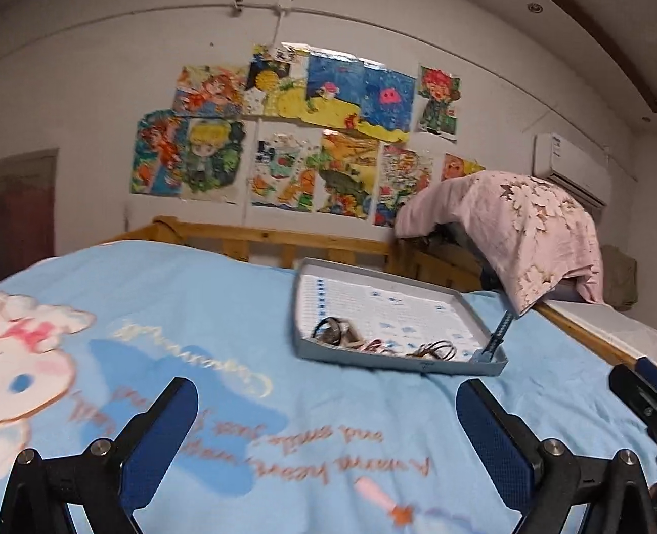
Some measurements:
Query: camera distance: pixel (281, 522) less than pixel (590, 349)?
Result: Yes.
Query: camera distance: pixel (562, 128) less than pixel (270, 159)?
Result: No.
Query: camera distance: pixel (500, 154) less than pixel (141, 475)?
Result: No.
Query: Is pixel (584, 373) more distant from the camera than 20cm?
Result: Yes.
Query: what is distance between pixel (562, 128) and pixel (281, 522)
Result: The distance is about 230.7cm.
